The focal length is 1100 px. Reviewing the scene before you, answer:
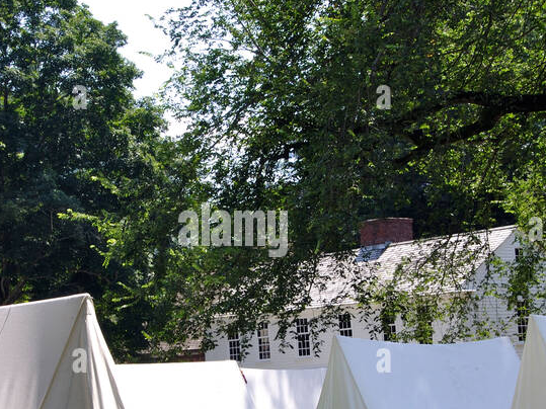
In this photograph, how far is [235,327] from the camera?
18.1 meters

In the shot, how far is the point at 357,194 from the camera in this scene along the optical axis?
13.4 meters

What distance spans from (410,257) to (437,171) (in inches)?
119

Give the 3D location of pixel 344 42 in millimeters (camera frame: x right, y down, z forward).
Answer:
(883, -1999, 13838)

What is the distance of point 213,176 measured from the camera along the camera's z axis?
1731cm

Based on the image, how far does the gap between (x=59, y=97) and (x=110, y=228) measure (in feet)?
42.2

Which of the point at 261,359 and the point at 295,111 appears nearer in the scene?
the point at 295,111

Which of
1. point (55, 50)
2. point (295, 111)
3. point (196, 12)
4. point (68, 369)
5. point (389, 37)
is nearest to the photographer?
point (68, 369)

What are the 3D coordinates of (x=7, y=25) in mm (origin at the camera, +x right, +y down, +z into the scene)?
(-10398, -6982, 43400)

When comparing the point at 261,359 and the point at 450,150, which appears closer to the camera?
the point at 450,150

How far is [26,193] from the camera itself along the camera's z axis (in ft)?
134

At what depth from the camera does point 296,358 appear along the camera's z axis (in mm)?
42848

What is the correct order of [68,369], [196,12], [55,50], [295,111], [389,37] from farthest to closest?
1. [55,50]
2. [196,12]
3. [295,111]
4. [389,37]
5. [68,369]

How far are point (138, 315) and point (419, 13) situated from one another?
1062 inches

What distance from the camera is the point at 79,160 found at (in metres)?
42.8

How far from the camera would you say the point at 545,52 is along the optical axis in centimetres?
1828

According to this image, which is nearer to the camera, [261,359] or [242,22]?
[242,22]

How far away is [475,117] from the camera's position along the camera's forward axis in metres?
17.1

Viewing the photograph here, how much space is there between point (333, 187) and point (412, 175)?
4.21m

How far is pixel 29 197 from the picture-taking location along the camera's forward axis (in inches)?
1595

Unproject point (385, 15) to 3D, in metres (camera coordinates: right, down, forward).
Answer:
(1.35, -2.27, 13.54)

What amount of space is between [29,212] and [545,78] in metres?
26.3

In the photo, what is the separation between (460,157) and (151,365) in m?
6.08
